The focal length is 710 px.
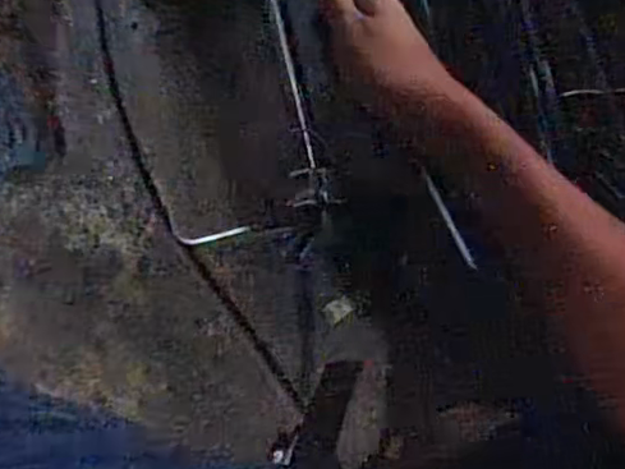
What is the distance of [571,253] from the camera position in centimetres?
38.0

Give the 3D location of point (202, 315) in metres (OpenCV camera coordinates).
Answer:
(-0.113, 0.083, 0.805)

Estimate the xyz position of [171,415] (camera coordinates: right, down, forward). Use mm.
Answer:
(-142, 188, 809)

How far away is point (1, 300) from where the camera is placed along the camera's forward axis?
877 mm

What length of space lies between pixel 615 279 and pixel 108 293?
2.002 feet

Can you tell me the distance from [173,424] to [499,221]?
0.51 metres

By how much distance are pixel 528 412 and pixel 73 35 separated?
666 mm

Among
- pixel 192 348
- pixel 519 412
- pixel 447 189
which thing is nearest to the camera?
pixel 519 412

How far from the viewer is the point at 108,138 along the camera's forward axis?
836mm

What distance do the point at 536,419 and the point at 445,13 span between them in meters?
0.44

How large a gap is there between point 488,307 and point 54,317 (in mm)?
581

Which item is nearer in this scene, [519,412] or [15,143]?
[519,412]

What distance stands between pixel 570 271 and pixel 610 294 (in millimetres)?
26

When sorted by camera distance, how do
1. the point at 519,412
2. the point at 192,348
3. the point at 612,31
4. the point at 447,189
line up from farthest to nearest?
1. the point at 192,348
2. the point at 612,31
3. the point at 447,189
4. the point at 519,412

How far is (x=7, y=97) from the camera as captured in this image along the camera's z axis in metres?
0.86

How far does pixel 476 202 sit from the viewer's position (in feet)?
1.38

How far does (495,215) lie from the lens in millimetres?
413

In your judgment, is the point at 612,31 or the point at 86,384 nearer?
the point at 612,31

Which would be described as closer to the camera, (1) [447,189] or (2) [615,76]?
(1) [447,189]

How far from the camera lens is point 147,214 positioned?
817mm

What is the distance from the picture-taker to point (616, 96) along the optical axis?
0.65 m

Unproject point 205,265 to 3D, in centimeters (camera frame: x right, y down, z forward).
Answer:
(-11.1, 3.1, 80.1)

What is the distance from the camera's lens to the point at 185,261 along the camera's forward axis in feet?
2.64
